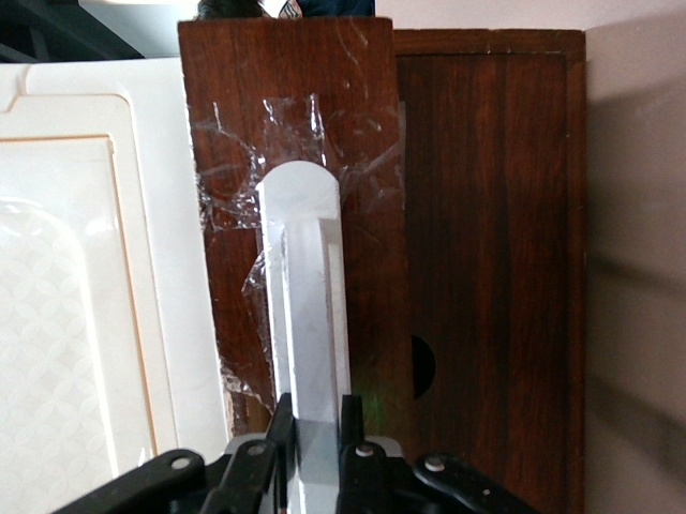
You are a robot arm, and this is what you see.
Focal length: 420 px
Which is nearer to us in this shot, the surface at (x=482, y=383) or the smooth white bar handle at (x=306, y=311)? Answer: The smooth white bar handle at (x=306, y=311) is closer.
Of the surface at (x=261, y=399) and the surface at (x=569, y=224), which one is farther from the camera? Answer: That's the surface at (x=569, y=224).
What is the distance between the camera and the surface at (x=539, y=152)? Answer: 8.8 inches.
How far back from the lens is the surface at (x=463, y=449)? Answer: I'd say 9.6 inches.
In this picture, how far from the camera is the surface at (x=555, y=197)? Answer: The surface at (x=555, y=197) sits about 9.0 inches away.
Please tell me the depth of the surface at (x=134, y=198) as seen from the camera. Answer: Close to 8.2 inches.
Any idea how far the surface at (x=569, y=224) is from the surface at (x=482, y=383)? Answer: I get 4.0 inches.
